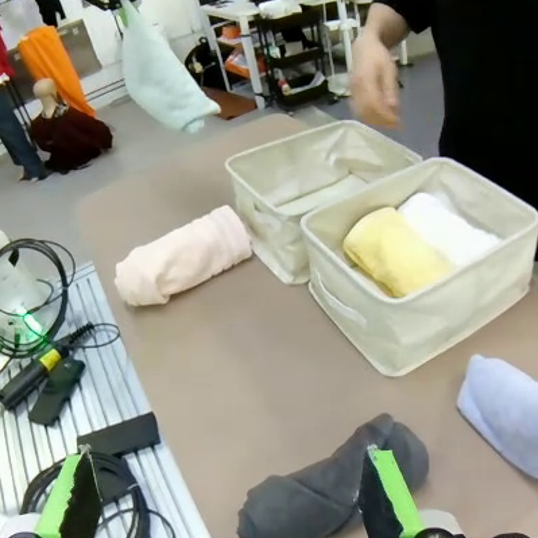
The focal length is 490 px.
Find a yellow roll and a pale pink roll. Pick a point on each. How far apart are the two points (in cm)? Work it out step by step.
Yellow roll: at (382, 246), depth ~ 67.1 cm
Pale pink roll: at (204, 247), depth ~ 77.9 cm
Difference in the image plane ~ 25.9 cm
Depth difference = 77.9 - 67.1 = 10.8 cm
Distance = sqrt(difference in the image plane**2 + depth difference**2) = sqrt(25.9**2 + 10.8**2) = 28.1 cm
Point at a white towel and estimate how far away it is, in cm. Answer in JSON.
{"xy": [463, 243], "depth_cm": 64.7}
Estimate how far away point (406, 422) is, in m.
0.565
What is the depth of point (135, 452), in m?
0.792
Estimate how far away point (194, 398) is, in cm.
66.3
